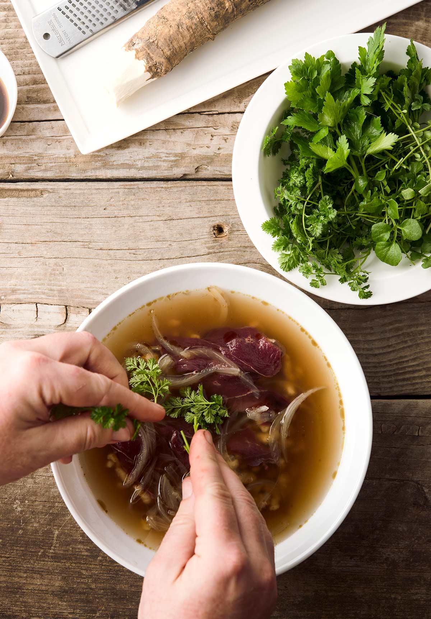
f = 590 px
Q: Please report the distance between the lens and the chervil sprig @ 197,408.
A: Looking through the camera, the chervil sprig @ 197,408 is about 394mm away.
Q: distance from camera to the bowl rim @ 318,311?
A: Relative to the camera, the bowl rim @ 318,311 sits at a depth of 388mm.
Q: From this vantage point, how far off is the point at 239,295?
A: From the look of it, the point at 239,295 is 422mm from the camera.
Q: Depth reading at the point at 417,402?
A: From the viewpoint of this photo, the point at 417,402 is 441mm away.
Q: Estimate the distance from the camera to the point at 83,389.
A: Relative to the camera, the point at 83,389 sits at a depth of 302mm.
